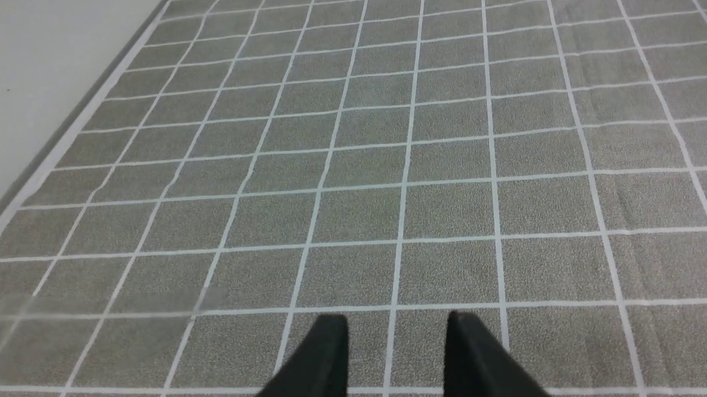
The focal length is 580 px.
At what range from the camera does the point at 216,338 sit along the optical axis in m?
0.279

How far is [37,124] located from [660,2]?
478 millimetres

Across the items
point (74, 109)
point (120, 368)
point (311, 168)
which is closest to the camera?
point (120, 368)

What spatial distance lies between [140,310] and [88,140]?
0.188m

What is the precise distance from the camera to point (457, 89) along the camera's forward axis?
0.392 m

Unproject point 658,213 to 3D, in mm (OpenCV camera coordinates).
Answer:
(148, 7, 280)

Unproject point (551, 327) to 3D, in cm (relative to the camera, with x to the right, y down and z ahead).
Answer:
(8.5, 5.5, 24.7)

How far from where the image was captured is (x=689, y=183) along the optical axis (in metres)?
0.290

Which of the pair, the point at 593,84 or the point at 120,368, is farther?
the point at 593,84

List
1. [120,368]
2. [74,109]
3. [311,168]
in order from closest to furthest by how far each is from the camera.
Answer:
[120,368] → [311,168] → [74,109]

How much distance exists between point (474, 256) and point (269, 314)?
0.103 meters

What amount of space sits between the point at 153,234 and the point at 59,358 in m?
0.083

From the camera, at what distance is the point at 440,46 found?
1.440ft

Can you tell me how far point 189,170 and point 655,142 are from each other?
0.280 meters

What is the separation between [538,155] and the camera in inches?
12.88

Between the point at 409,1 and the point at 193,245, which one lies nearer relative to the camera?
the point at 193,245

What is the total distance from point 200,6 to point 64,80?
159 mm

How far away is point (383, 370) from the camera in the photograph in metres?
0.249

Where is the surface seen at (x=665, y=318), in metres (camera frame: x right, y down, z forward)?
(0.130, 0.050, 0.240)

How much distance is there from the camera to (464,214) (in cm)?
30.4

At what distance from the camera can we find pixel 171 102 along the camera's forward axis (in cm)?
45.3

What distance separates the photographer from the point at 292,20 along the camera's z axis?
1.708ft

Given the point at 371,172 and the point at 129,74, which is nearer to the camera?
the point at 371,172
